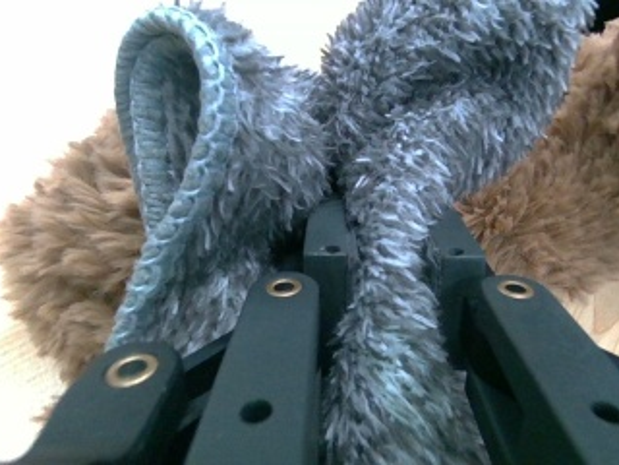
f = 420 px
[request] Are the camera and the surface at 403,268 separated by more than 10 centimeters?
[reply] No.
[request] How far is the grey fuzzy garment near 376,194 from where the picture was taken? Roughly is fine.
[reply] Around 9 centimeters.
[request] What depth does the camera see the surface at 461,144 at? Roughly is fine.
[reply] 9 centimeters from the camera.
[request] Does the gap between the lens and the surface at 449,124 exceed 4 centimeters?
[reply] Yes.
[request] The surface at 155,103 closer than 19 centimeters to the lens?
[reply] Yes.
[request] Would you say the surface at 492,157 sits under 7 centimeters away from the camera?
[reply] No.
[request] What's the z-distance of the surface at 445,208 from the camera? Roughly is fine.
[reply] Roughly 10 centimeters from the viewpoint.
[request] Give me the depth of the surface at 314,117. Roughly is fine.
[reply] Approximately 11 centimeters.
